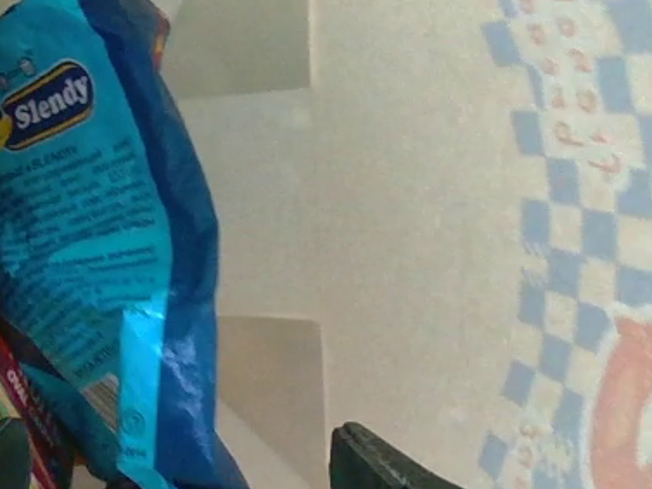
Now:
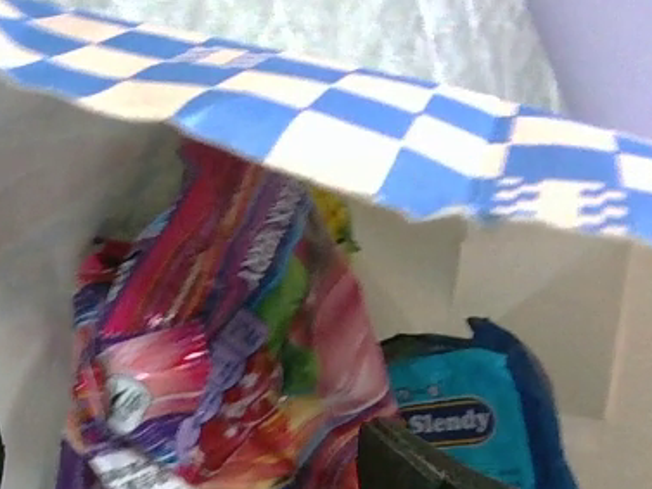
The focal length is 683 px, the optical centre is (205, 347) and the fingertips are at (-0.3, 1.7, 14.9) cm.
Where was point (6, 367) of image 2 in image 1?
out of view
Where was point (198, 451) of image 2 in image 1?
out of view
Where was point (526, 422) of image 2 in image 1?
[117, 71]
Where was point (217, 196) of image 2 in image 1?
out of view
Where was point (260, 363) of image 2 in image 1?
out of view
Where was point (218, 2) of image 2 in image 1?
out of view
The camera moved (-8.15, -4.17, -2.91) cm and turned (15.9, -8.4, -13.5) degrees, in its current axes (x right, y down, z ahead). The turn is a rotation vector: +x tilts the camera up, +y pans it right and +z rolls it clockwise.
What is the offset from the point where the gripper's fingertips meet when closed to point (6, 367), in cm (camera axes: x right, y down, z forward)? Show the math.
Match in image 1: out of view, so can't triangulate
Estimated depth: about 20.0 cm
Right of the camera = (x - centre x) * depth / focal length = (6 - 205) * 20.0 / 683 = -5.8 cm
Down from the camera = (y - centre y) * depth / focal length = (367 - 347) * 20.0 / 683 = 0.6 cm
Offset = (right, down, depth) - fingertips = (-5.8, 0.6, 20.0) - (-0.3, 1.7, 14.9) = (-5.5, -1.1, 5.1) cm
Would closing now pinch that exact spot? no
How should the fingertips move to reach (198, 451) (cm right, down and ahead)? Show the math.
Match in image 1: out of view, so can't triangulate
Estimated depth: about 13.6 cm
Right of the camera = (x - centre x) * depth / focal length = (198 - 205) * 13.6 / 683 = -0.1 cm
Down from the camera = (y - centre y) * depth / focal length = (451 - 347) * 13.6 / 683 = 2.1 cm
Offset = (right, down, depth) - fingertips = (-0.1, 2.1, 13.6) - (-0.3, 1.7, 14.9) = (0.2, 0.4, -1.3) cm
Would closing now pinch that exact spot? yes
